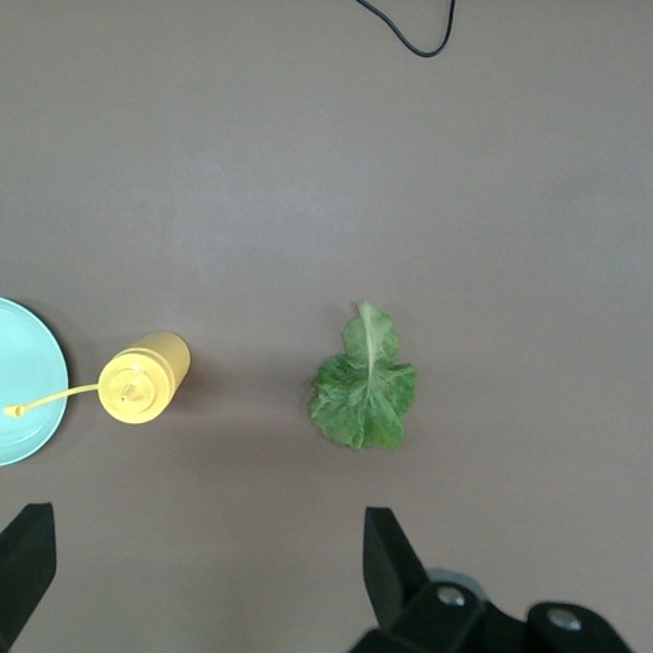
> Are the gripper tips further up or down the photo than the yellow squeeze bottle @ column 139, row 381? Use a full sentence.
In the photo, the gripper tips appear further down.
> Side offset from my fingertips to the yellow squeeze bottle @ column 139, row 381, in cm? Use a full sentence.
The TCP must translate sideways to align with the yellow squeeze bottle @ column 139, row 381, by 7.8 centimeters left.
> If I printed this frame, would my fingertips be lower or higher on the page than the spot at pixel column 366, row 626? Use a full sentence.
The fingertips are higher in the frame.
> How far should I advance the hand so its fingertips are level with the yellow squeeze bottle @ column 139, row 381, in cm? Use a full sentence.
Measured along the approach axis, the fingertips are short of the yellow squeeze bottle @ column 139, row 381 by 27.4 centimeters.
